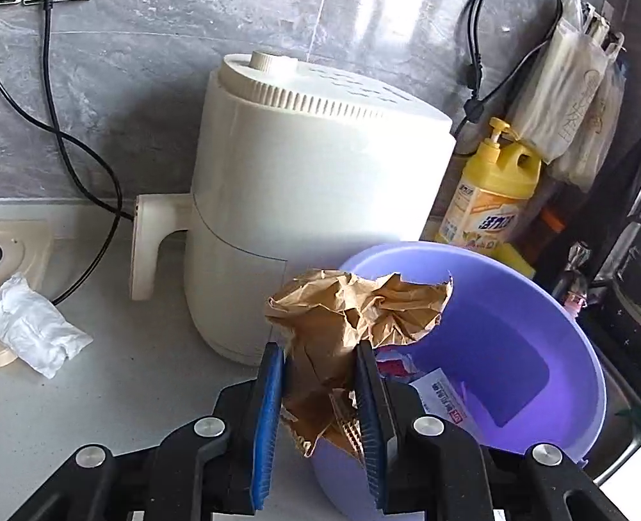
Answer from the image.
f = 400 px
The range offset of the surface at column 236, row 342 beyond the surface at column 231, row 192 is 6.8 cm.
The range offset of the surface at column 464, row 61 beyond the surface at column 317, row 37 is 7.3 cm.
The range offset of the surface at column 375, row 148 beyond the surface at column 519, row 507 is 19.8 cm.
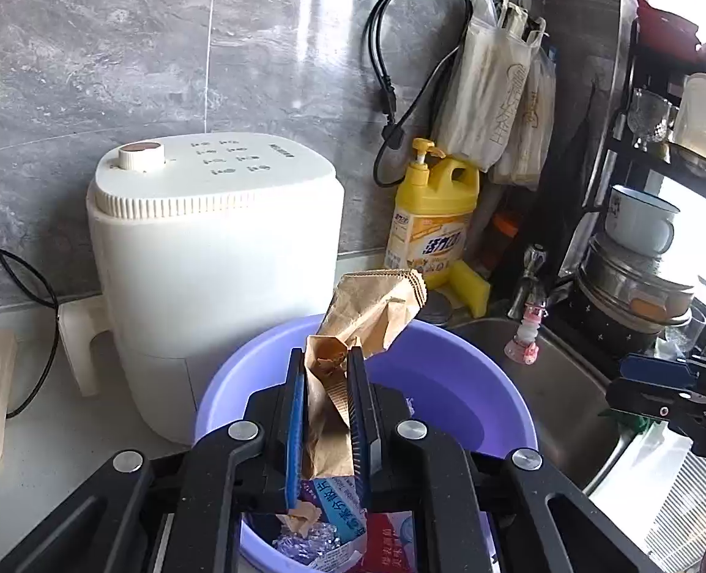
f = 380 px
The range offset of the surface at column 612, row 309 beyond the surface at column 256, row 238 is 23.5 cm.
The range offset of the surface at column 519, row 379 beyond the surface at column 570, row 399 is 9.5 cm.
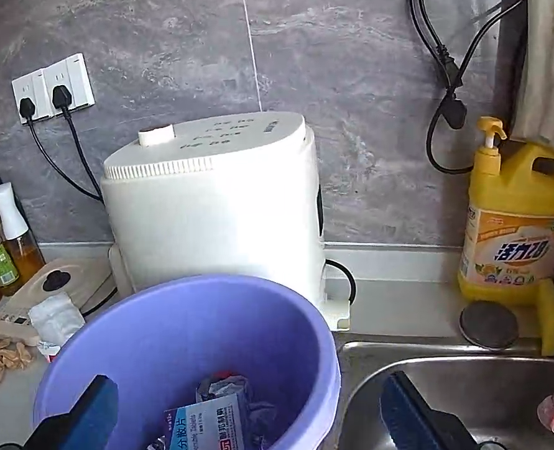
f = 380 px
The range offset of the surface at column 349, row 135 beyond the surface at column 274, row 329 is 20.9 cm.
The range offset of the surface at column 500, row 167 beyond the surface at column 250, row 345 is 9.7 cm.
